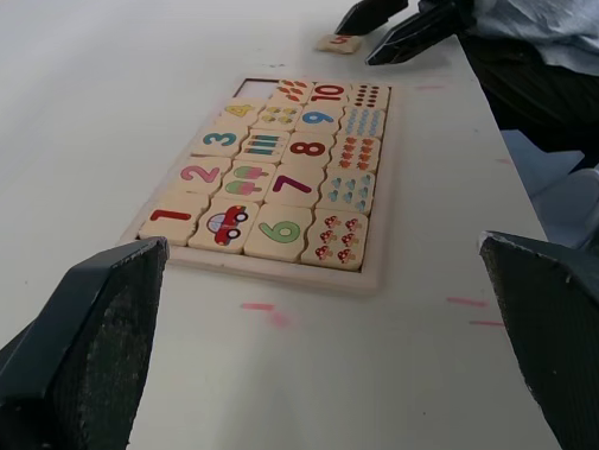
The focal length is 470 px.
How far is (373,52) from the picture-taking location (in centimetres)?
37.0

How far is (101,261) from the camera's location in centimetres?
7.5

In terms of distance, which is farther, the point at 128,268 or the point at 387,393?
the point at 387,393

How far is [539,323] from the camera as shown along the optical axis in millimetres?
82

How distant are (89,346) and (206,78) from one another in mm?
334

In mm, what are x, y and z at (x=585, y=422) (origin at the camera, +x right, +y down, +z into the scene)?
(42, 29, 71)

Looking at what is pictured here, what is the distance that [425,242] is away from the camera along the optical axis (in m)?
0.23

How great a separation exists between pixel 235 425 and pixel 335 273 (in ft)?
0.26

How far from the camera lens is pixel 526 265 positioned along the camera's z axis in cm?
8.7

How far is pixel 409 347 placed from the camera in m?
0.18

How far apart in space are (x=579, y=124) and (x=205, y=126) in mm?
852

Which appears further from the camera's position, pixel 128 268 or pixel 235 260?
pixel 235 260

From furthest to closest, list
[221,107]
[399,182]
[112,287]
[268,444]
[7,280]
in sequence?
[221,107] > [399,182] > [7,280] > [268,444] > [112,287]

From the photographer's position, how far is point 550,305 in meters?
0.08

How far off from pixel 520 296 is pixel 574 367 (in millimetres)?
18

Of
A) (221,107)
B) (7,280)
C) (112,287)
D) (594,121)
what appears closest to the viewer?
(112,287)

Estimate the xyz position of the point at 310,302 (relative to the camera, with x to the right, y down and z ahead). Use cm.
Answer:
(0.4, 3.3, 20.2)

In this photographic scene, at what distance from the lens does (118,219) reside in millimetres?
243

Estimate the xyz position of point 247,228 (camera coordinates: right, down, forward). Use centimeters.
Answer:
(-2.6, 0.2, 23.2)

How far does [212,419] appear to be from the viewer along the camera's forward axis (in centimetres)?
16.5

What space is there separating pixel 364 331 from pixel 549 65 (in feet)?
2.88

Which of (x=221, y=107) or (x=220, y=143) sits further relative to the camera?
(x=221, y=107)

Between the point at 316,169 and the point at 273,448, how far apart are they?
153mm
